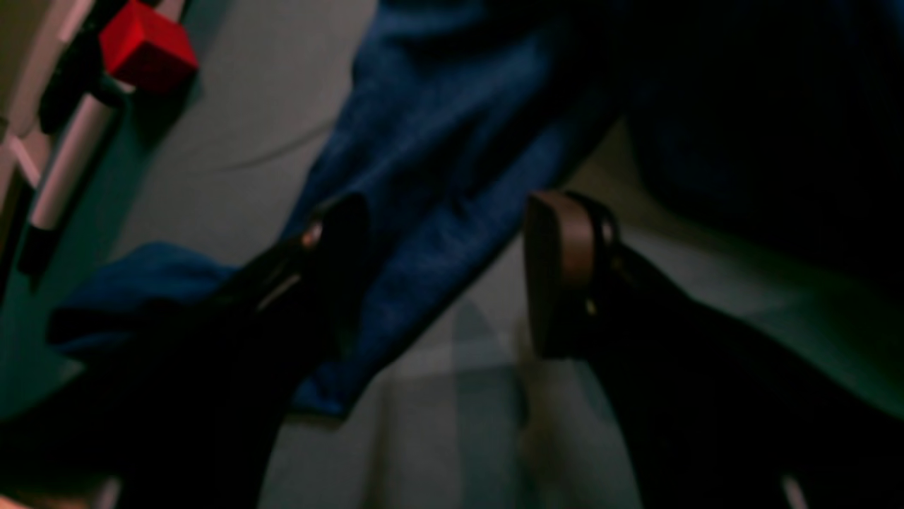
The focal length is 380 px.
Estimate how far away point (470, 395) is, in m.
0.138
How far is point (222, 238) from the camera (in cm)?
18.9
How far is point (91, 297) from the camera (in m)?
0.157
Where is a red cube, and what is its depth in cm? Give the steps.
Position in the image: (145, 48)
Edges: (106, 26), (189, 76)
Apparent span = √((189 - 106)² + (76 - 26)²) = 97 px
True span ≈ 4.9 cm
Depth = focal length × true span / apparent span = 380 × 4.9 / 97 = 19.2 cm
